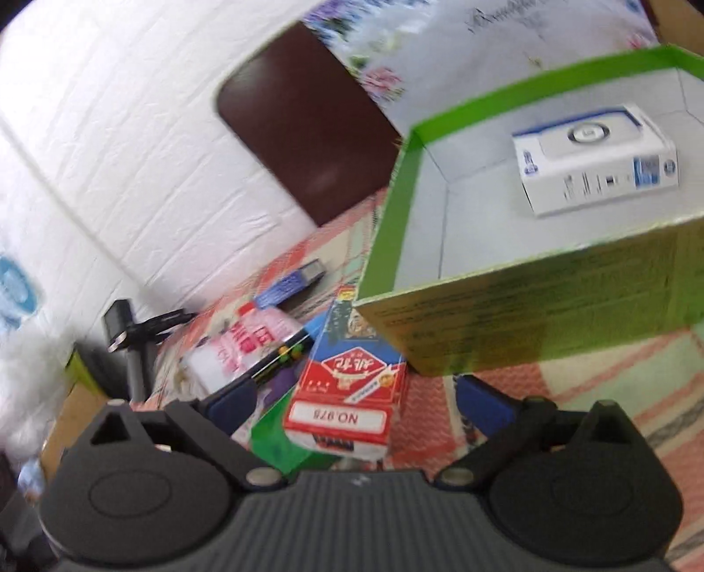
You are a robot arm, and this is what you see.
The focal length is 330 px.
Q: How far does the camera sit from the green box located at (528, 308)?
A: 0.110 metres
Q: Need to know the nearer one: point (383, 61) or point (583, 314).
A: point (583, 314)
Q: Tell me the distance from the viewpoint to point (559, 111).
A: 0.195 metres
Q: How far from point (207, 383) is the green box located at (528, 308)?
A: 0.238 metres
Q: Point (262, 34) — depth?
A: 0.294 metres
